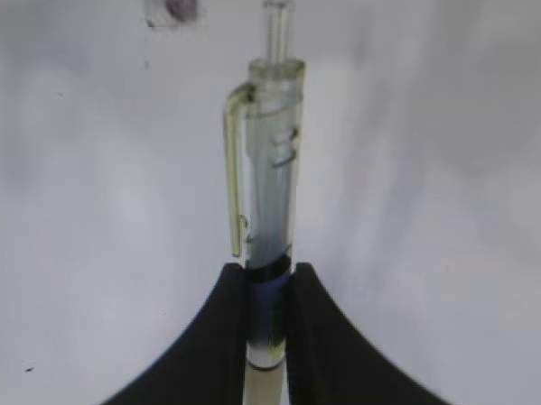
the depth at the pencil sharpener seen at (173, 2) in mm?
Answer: 178mm
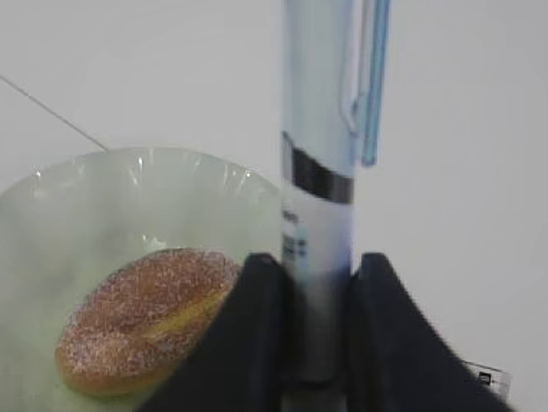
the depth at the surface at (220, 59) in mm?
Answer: 645mm
